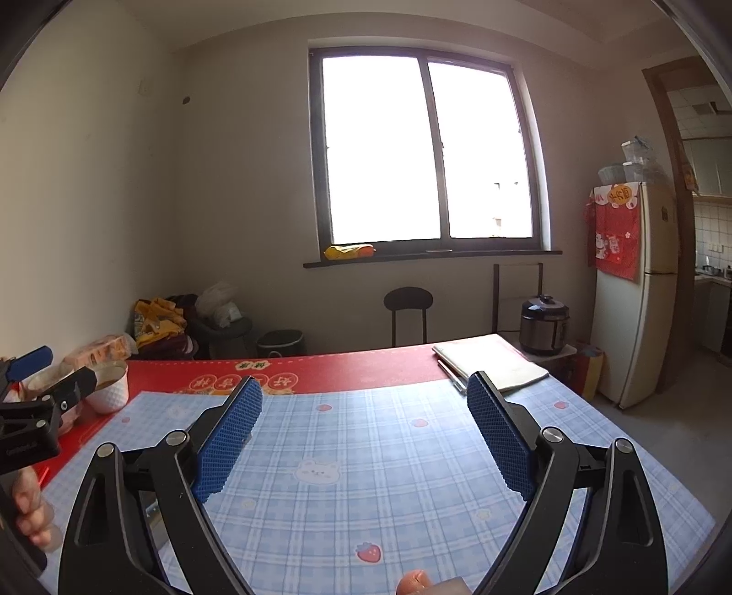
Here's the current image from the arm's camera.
Query: Camera-to-desk located at (389, 458) range? [m] Reply in plain English.
Result: It's roughly 0.363 m from the lens.
Query: Which of the point at (140, 247) or the point at (242, 160) is the shorter distance from the camera? Reply in plain English.
Result: The point at (140, 247) is closest.
Query: Which is farther from the spot the photo was taken from, the point at (461, 267) or the point at (300, 497)? Reply in plain English.
Result: The point at (461, 267) is more distant.
